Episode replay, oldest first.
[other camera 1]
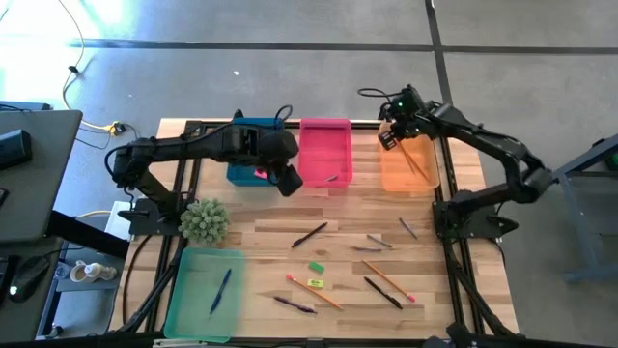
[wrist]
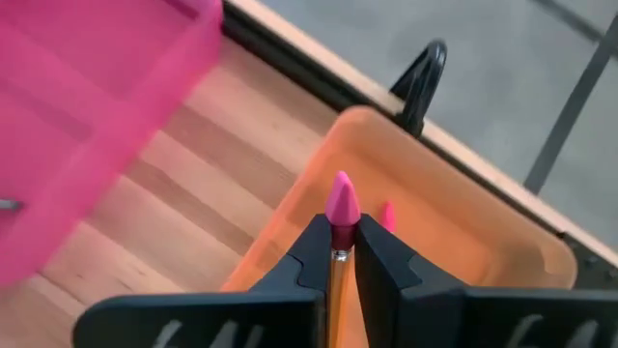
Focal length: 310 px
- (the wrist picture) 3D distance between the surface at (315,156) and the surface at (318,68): 9.6 cm
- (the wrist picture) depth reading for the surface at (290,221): 25.1 cm
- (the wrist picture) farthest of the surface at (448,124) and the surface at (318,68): the surface at (448,124)
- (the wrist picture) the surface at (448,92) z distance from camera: 123.2 cm
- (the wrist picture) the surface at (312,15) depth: 120.7 cm
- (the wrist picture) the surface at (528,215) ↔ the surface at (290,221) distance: 20.1 cm
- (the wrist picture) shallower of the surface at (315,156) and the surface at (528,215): the surface at (315,156)
